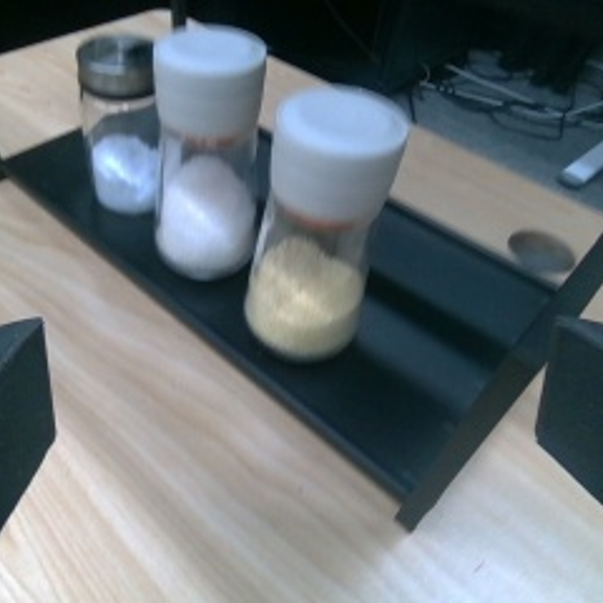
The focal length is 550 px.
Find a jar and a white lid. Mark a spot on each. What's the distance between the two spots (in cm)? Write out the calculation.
Jar: at (342, 129), depth ≈ 21.5 cm
White lid: at (209, 59), depth ≈ 25.0 cm
Difference across the image ≈ 7.0 cm
Depth difference = 25.0 - 21.5 = 3.5 cm
Distance = √(difference across the image² + depth difference²) = √(7.0² + 3.5²) = 7.8 cm
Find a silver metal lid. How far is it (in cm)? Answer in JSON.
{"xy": [114, 56], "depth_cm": 31.1}
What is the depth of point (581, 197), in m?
1.579
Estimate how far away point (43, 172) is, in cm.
40.2
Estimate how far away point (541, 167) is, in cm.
170.0
